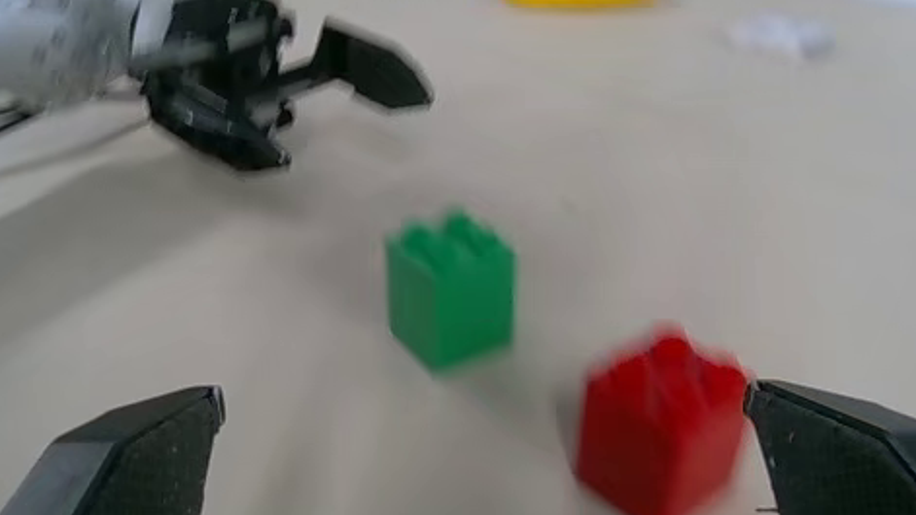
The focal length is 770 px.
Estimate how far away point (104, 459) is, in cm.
7.2
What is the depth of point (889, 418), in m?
0.080
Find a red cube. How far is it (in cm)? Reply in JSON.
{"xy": [664, 409], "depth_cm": 18.1}
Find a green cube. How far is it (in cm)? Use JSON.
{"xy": [452, 267], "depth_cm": 23.6}
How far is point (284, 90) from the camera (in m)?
0.381
